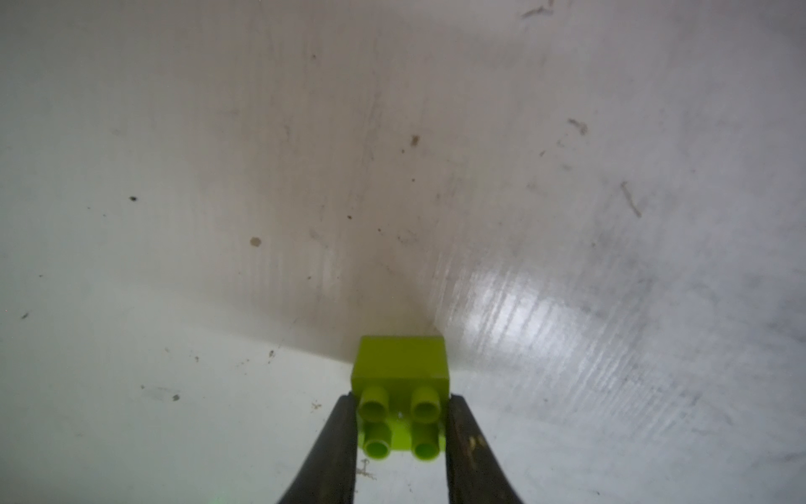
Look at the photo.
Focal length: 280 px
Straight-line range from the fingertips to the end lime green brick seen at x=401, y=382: 0.015 metres.
